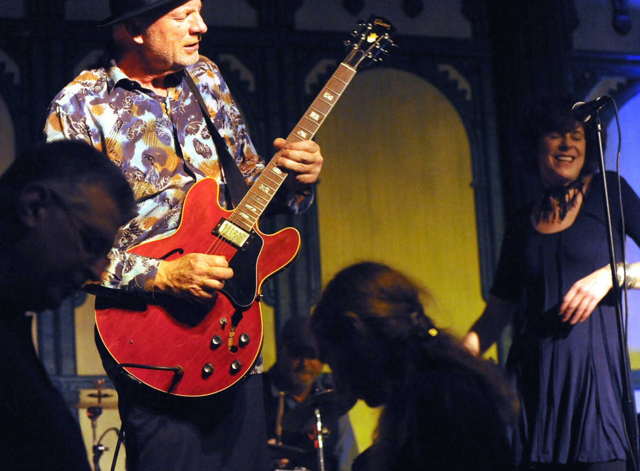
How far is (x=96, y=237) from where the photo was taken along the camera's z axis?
9.97 ft

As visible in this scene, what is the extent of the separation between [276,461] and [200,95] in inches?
215

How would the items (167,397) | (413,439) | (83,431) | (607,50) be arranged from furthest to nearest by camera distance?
1. (607,50)
2. (83,431)
3. (167,397)
4. (413,439)

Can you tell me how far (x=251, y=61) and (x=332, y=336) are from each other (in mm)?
8630

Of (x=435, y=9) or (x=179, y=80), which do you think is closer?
(x=179, y=80)

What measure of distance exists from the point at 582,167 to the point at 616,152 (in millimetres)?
5778

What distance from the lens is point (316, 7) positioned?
1277 centimetres

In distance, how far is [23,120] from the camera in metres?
11.6

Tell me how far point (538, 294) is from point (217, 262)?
2296mm

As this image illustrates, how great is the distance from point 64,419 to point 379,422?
1022mm

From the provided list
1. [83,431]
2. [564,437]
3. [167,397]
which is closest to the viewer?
[167,397]

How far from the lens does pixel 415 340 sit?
12.5ft

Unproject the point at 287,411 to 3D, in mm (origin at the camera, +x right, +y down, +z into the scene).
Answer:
(-208, 1114, 11528)

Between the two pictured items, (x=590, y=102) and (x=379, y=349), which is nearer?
(x=379, y=349)

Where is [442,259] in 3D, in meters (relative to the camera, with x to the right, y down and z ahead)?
(0.85, 0.17, 12.69)

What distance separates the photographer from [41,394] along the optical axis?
2755 mm

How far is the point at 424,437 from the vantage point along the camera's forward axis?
11.8ft

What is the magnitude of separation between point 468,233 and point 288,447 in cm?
295

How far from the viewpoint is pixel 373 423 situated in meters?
12.0

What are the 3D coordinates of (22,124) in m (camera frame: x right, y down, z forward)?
(-1.89, -0.70, 11.57)

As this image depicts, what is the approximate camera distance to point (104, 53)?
1121cm

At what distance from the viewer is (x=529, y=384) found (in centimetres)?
662

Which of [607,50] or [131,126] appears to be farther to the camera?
[607,50]
